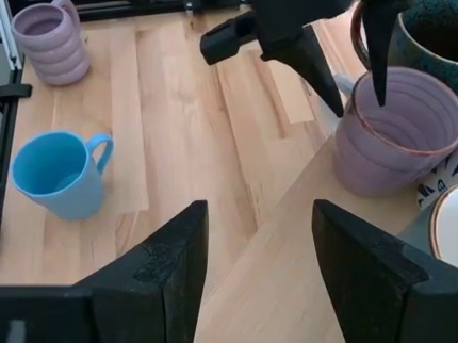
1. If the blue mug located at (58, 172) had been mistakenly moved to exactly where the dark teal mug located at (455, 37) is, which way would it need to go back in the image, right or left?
left
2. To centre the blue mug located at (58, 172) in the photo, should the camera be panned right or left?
left
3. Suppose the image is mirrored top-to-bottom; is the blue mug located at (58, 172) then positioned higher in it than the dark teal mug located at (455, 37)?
yes
